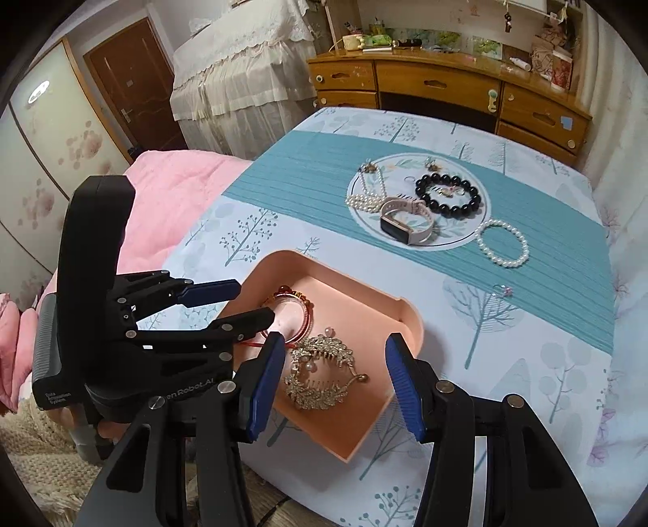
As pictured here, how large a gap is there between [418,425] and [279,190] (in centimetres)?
39.0

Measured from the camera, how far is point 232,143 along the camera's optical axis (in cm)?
143.7

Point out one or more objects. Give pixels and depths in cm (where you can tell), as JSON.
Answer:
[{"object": "pearl necklace", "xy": [367, 193]}, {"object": "black bead bracelet", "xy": [450, 195]}, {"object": "wooden dresser", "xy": [442, 85], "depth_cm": 64.7}, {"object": "red bracelet", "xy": [306, 310]}, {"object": "pink blanket", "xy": [170, 191], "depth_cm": 76.2}, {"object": "pearl bracelet", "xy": [502, 243]}]

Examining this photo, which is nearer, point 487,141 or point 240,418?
point 240,418

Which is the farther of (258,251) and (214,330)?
(258,251)

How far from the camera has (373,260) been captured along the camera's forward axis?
282 mm

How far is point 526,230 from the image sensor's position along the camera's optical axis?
259 millimetres

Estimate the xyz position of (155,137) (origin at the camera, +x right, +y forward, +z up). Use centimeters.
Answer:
(-226.5, 214.8, 179.8)

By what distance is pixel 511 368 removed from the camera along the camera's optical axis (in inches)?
7.42

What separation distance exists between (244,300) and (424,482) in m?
0.26

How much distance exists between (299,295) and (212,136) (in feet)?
6.18

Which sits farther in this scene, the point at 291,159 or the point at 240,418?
the point at 291,159

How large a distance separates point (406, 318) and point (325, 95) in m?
1.19

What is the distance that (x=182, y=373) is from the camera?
9.9 centimetres

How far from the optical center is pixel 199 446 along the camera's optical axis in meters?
0.05

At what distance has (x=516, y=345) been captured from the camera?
19.8cm

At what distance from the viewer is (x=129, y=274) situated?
0.495 ft

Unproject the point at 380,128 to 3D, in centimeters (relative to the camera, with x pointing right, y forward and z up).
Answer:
(9.3, 43.6, 30.7)
